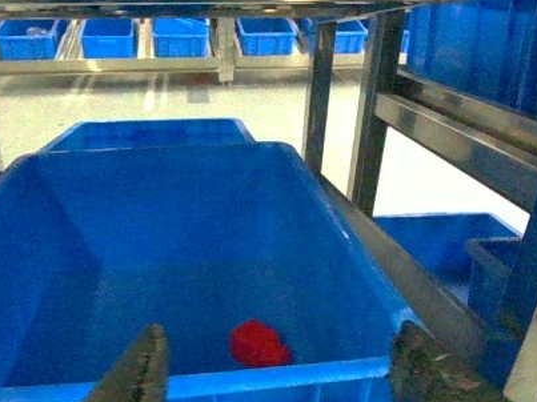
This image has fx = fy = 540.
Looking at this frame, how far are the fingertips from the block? Roughly 42.3 centimetres
